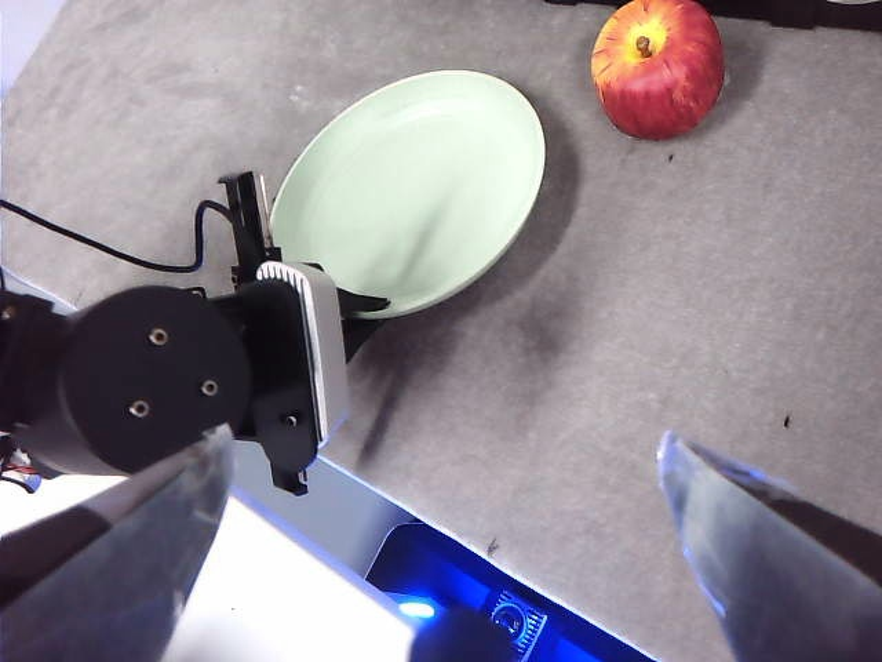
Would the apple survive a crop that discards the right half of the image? no
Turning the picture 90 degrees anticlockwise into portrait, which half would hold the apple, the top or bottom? top
